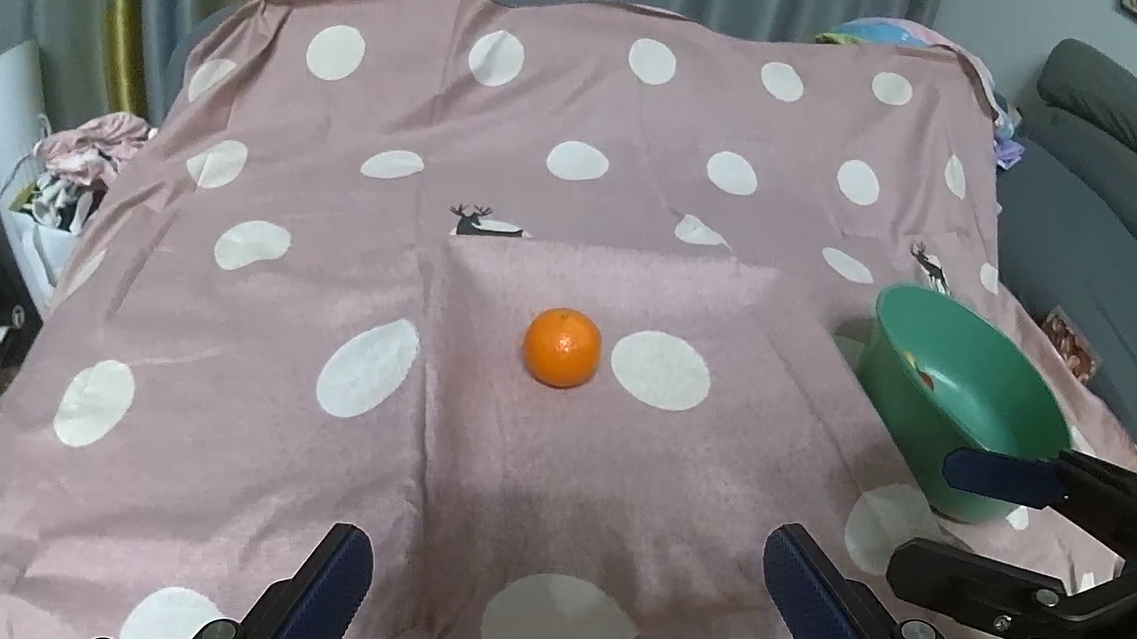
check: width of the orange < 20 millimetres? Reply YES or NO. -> NO
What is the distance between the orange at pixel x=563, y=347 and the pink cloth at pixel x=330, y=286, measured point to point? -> Looks like 175 millimetres.
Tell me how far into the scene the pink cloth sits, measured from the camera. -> The depth is 315 millimetres.
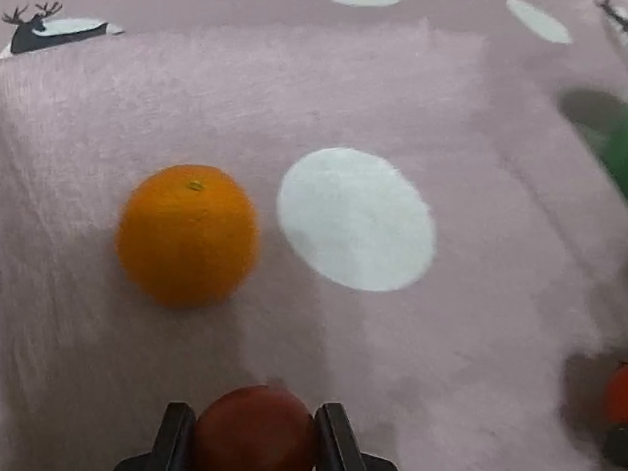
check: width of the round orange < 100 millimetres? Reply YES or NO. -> YES
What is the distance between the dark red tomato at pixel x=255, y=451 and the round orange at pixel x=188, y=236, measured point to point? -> Looks like 68 millimetres.
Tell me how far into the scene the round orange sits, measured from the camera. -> The depth is 144 millimetres.
